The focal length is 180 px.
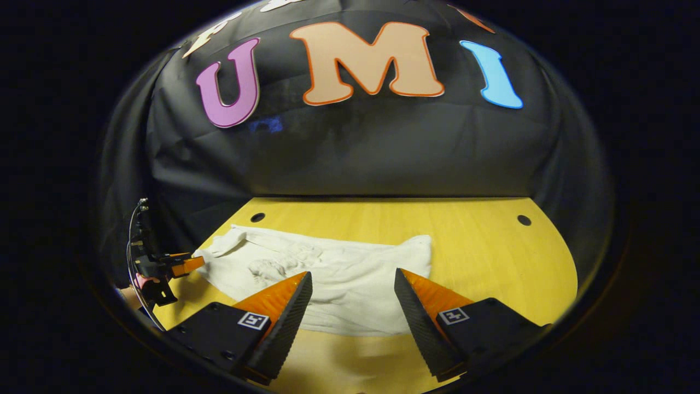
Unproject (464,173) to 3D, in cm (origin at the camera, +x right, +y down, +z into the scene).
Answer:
(32.3, -9.0, 41.7)

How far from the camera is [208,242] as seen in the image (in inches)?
17.40

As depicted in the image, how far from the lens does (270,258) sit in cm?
35.5

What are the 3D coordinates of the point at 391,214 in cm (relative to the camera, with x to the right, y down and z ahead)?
(11.8, 4.1, 48.1)

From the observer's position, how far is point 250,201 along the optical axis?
2.202 ft

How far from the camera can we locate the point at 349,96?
34.9 centimetres

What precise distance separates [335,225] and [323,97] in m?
0.378

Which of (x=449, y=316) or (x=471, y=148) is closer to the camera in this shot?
(x=449, y=316)

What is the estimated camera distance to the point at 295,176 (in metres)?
0.526

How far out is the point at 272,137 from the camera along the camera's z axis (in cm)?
44.1

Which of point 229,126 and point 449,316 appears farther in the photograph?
point 229,126

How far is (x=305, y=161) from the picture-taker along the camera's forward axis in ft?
1.591

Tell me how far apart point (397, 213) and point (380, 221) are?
0.189ft

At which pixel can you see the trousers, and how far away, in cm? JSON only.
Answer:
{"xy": [339, 279], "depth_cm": 30.5}

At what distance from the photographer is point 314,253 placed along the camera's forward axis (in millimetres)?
372

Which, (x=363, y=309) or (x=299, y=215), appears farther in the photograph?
(x=299, y=215)

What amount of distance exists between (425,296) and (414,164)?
15.52 inches

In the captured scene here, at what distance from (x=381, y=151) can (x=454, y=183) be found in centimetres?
24.1
